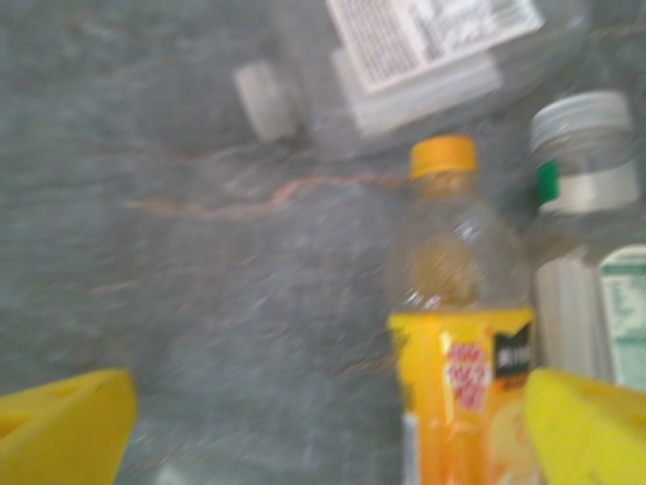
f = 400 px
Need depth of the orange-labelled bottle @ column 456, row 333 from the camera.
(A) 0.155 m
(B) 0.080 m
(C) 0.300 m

(A)

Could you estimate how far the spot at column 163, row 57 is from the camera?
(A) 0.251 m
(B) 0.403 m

(A)

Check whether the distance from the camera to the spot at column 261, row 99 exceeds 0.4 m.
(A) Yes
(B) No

(B)

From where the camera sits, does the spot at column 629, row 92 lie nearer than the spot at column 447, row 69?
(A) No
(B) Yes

(A)

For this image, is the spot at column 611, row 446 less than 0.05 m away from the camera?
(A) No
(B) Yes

(A)

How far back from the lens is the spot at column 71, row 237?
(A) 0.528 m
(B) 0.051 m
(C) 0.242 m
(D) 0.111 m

(C)

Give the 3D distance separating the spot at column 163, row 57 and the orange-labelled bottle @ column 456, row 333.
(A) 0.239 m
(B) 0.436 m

(A)

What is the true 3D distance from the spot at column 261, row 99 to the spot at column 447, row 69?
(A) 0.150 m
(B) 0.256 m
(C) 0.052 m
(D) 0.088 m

(D)

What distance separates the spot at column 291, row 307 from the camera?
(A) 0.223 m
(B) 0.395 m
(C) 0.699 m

(A)

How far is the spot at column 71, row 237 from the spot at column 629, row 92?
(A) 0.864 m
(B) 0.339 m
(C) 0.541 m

(B)

